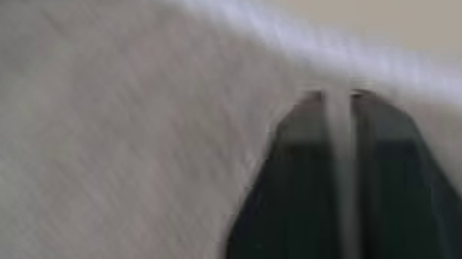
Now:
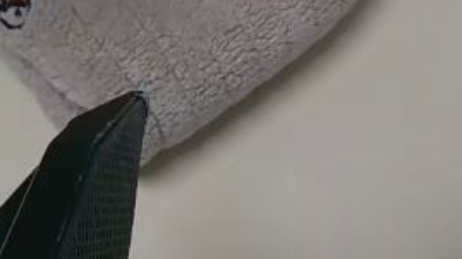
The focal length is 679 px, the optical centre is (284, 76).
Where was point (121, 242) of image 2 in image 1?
on the gripper
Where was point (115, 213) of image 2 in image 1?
on the gripper
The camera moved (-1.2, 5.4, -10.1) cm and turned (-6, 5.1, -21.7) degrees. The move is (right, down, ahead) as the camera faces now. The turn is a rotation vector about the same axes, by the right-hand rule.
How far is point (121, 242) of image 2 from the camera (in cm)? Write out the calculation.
Match in image 1: it moves with the camera, so can't triangulate
Depth ≈ 11.4 cm
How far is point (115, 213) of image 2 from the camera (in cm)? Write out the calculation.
Match in image 1: it moves with the camera, so can't triangulate
Depth ≈ 11.2 cm
